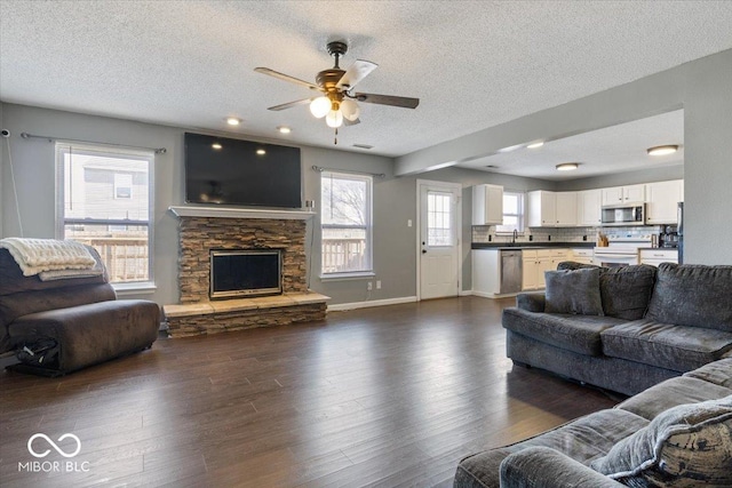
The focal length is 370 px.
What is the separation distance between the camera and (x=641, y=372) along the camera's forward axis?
2396 millimetres

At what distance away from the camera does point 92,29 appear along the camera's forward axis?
2.39m

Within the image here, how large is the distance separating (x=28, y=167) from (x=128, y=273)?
1.45m

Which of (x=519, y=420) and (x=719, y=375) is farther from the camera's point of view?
(x=519, y=420)

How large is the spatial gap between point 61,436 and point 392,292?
15.5 feet

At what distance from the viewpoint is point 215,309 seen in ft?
14.1

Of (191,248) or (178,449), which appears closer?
(178,449)

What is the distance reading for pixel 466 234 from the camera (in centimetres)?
717

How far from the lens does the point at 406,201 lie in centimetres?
638

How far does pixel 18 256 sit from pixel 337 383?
288cm

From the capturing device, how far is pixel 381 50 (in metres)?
2.64

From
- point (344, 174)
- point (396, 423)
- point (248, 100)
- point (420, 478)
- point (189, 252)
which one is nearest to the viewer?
point (420, 478)

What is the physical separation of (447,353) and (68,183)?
443cm

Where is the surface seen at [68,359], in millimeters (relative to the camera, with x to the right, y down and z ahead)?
(-2346, 909, 2918)

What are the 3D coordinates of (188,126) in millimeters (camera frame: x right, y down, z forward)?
(-2184, -1447, 4551)

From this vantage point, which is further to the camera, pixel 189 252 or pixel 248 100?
pixel 189 252

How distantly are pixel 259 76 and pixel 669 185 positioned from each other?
6982 millimetres

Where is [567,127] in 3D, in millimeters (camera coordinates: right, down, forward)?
(1950, -1127, 3580)

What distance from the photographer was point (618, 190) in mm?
7191

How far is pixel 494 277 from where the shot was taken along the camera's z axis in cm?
678

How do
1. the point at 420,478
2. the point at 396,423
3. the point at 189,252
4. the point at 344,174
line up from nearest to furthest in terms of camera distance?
the point at 420,478 < the point at 396,423 < the point at 189,252 < the point at 344,174

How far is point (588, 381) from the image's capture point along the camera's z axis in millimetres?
2676

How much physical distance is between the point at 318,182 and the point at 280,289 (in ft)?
5.46
